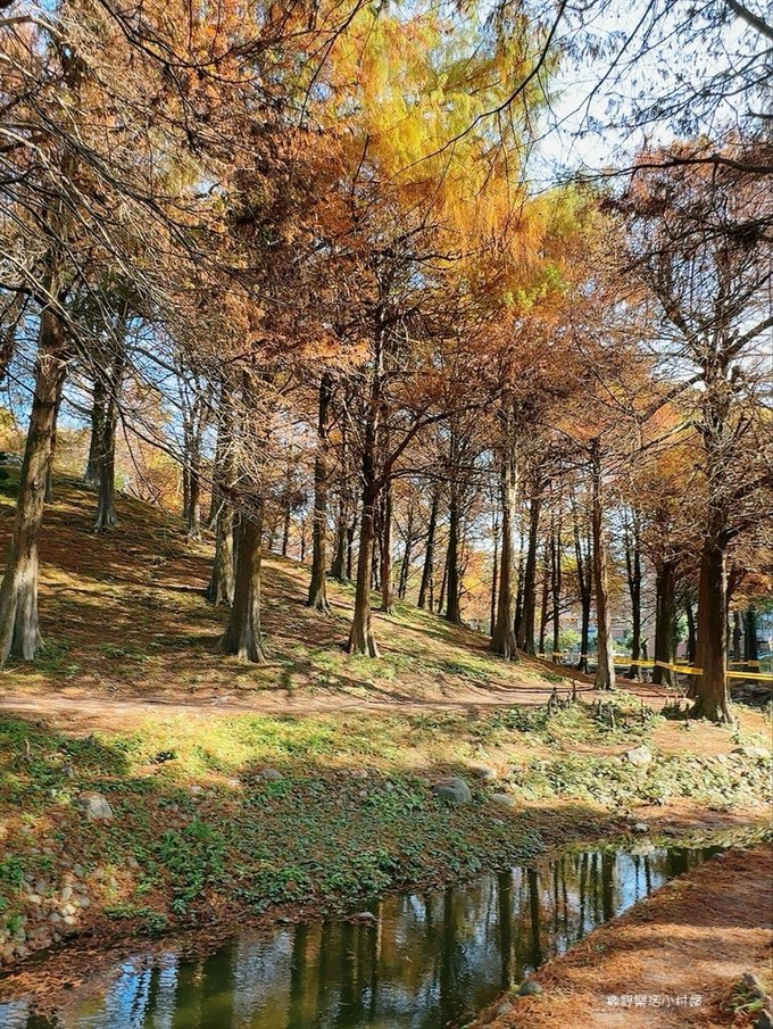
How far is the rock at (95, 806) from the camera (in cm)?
551.2
